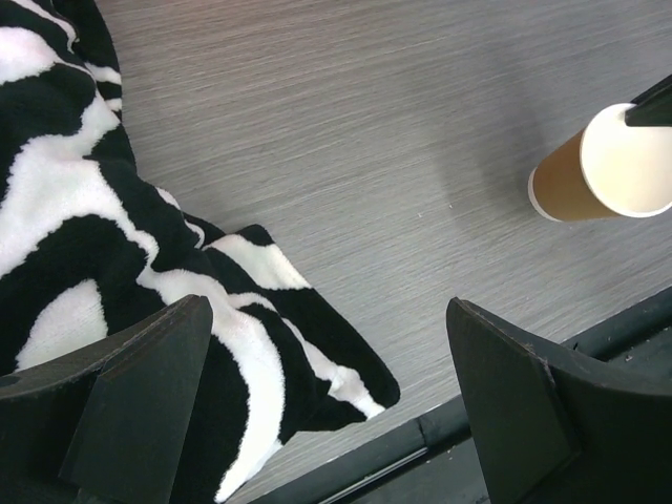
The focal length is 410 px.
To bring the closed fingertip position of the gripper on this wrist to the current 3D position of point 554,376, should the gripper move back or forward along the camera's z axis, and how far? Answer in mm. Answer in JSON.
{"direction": "back", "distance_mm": 70}

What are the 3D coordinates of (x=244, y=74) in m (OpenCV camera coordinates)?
(-0.080, -0.155, 0.353)

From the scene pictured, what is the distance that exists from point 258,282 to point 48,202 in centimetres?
16.7

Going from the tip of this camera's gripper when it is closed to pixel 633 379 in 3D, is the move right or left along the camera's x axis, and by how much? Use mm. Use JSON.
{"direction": "right", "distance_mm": 59}

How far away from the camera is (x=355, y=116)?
0.38 m

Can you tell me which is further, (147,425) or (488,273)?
(488,273)

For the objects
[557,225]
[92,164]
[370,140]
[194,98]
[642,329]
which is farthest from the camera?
[642,329]

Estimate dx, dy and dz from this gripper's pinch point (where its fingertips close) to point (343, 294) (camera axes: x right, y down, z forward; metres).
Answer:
(0.009, 0.017, 0.217)

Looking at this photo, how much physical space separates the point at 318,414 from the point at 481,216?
24.1cm

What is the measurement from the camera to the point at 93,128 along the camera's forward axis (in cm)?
23.0

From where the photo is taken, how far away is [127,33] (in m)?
0.33

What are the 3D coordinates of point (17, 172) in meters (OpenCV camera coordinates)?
(-0.138, -0.035, 0.176)

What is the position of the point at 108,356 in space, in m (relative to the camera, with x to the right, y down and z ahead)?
(-0.049, 0.022, 0.088)

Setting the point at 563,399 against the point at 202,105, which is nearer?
the point at 563,399

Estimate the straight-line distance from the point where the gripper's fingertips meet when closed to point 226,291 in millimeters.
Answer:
128

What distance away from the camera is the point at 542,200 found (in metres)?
0.38

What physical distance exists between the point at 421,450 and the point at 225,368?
24.8 centimetres

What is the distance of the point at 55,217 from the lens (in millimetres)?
185

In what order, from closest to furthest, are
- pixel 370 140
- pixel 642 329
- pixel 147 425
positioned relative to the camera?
1. pixel 147 425
2. pixel 370 140
3. pixel 642 329

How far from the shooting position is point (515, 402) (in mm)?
95

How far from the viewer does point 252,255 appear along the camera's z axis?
32.0cm

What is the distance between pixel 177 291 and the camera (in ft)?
0.73

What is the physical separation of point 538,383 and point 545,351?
12 millimetres

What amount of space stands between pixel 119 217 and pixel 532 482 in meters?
0.20

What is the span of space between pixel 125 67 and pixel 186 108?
5.6 cm

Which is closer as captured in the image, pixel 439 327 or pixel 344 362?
pixel 344 362

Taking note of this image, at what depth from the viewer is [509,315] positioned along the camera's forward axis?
411 mm
